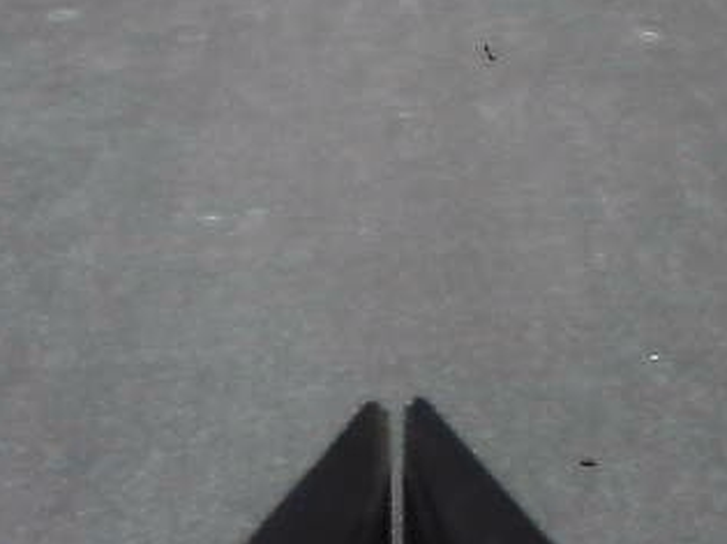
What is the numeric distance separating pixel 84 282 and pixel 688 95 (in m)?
0.252

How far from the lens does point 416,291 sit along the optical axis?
335 millimetres

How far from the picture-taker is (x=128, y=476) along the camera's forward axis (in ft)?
0.921

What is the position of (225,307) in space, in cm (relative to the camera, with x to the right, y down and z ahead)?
(-4.3, 1.1, 33.3)

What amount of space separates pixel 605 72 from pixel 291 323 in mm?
205

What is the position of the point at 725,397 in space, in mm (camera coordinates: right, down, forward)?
(100, 35, 292)

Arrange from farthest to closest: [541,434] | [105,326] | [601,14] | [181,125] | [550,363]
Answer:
[601,14]
[181,125]
[105,326]
[550,363]
[541,434]

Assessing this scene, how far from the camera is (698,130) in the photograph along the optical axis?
0.407 metres

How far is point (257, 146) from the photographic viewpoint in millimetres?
412

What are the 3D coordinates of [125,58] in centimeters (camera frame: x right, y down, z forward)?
(-10.9, -9.8, 47.9)

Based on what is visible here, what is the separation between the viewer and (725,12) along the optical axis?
49.1 centimetres

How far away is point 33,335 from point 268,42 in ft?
0.693

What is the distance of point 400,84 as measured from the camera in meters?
0.448

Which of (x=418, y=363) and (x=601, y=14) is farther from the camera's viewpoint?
(x=601, y=14)

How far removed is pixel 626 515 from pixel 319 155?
0.194 metres

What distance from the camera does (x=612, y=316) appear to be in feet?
1.052

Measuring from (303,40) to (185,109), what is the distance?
0.260ft

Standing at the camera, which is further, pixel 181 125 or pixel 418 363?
pixel 181 125

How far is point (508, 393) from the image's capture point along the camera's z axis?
0.297 metres

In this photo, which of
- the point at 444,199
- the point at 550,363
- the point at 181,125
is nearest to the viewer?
the point at 550,363

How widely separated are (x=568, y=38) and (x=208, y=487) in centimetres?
29.3

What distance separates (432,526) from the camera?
95 millimetres

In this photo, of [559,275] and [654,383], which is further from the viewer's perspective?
[559,275]
